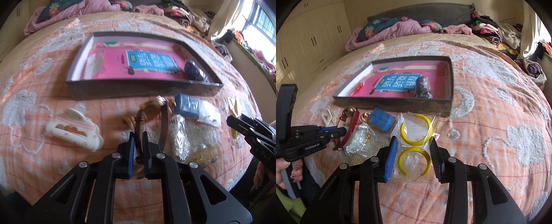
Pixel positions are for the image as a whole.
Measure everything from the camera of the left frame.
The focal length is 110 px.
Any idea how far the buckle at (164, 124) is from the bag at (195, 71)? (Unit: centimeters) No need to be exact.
15 cm
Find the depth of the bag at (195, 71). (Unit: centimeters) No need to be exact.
20 cm
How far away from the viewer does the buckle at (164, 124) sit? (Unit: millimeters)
131 mm
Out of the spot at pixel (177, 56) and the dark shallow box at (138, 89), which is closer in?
the dark shallow box at (138, 89)
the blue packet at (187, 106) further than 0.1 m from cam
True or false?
true
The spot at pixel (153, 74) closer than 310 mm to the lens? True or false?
true
